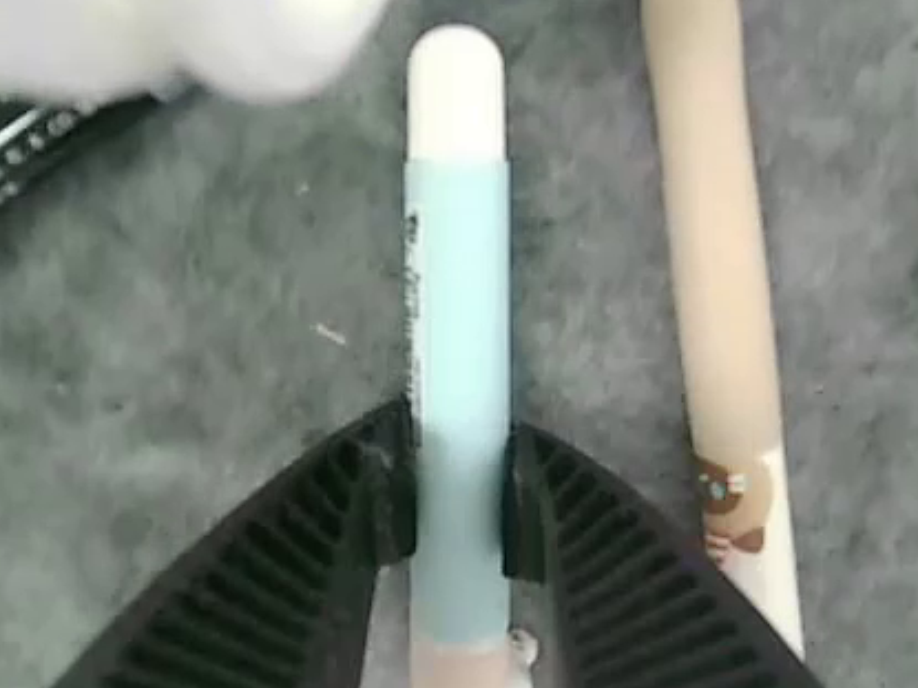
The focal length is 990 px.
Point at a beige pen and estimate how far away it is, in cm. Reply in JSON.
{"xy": [715, 244], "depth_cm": 11.6}
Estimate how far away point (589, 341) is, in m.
0.123
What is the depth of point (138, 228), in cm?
11.8
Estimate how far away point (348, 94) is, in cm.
11.7
